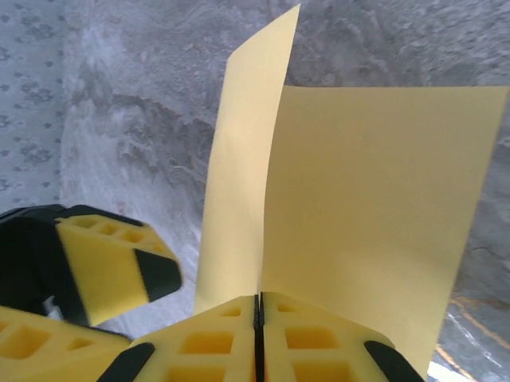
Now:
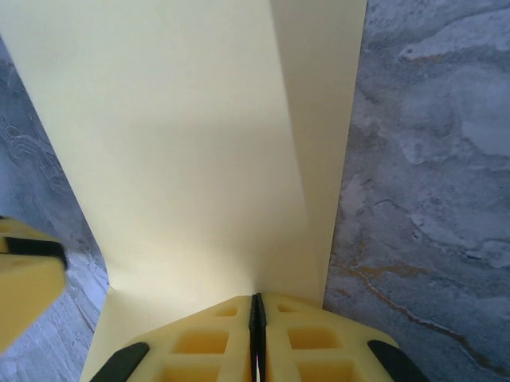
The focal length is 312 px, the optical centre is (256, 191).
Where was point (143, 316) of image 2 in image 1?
hidden
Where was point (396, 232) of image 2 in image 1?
[490, 273]
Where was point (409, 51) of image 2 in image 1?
[507, 141]
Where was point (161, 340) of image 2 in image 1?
on the gripper
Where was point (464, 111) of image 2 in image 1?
out of view
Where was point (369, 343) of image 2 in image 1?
on the gripper
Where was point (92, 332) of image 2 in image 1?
hidden
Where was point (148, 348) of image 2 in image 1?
on the gripper
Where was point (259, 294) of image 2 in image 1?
on the gripper
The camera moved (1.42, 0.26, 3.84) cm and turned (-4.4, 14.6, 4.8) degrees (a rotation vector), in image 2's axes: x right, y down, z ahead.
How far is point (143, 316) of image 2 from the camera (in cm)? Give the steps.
Same point in image 1: hidden, so can't triangulate
Depth ≈ 13.1 cm
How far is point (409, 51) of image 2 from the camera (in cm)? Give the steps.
Same point in image 1: (507, 141)
Lens distortion: small
With the camera's turn undone = (507, 141) rotated by (4.4, -14.6, -4.8) degrees = (394, 110)
Disparity in y = 110 - 51 = 59 px
Pixels from centre = 110 - 191 = -81 px
Depth = (focal length × move down - pixels from centre × move ahead) / disparity = (312 × 0.26 - (-81) × 3.84) / 59 = (81.12 - (-311.04)) / 59 = 392.16 / 59 = 6.6 cm
